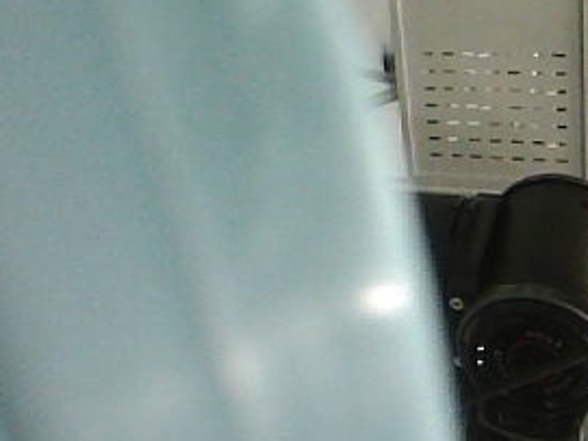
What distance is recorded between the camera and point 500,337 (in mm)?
422

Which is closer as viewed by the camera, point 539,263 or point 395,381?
point 395,381

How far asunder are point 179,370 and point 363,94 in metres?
0.02

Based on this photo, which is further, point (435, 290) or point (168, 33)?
point (435, 290)

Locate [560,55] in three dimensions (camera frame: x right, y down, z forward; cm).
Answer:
(47.0, -29.0, 188.7)

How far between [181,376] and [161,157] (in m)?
0.01

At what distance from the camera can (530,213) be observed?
1.431 feet

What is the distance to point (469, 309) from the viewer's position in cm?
42.0

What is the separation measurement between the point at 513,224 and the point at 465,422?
0.08 meters

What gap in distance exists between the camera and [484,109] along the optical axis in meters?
2.00

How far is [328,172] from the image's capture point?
0.187 ft

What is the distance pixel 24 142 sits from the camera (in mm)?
57

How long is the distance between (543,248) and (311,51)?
0.38 metres

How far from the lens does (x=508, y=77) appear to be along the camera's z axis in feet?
6.39

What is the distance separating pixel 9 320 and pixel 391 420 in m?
0.02

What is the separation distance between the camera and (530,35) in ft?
6.20

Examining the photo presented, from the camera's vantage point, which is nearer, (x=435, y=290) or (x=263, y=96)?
(x=263, y=96)

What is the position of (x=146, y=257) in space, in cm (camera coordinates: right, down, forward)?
(-0.8, 0.2, 5.7)

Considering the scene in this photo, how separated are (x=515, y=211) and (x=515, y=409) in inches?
3.03

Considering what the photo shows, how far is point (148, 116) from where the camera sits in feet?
0.18

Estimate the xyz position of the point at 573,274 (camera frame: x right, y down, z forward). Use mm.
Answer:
(107, 20, 420)
